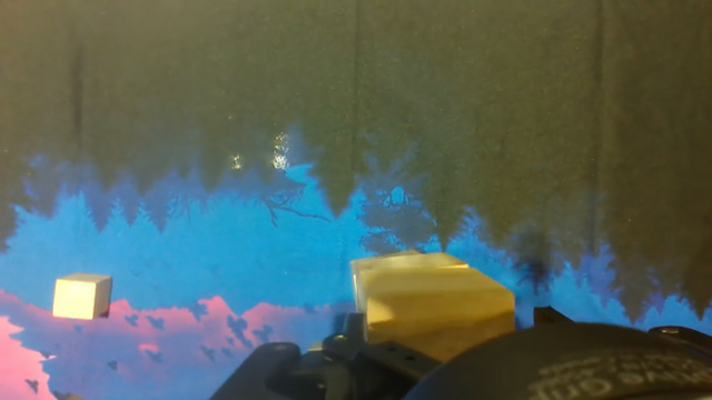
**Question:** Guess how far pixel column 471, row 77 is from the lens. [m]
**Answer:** Roughly 0.442 metres.

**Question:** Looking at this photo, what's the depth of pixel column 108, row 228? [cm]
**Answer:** Roughly 41.7 centimetres.

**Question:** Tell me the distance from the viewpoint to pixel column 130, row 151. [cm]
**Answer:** I'd estimate 41.7 centimetres.

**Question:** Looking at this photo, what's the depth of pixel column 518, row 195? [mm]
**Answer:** It's roughly 447 millimetres from the lens.

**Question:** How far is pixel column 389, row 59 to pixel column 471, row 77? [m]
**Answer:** Approximately 0.073 metres.

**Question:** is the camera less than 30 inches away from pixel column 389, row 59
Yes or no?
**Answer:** Yes.

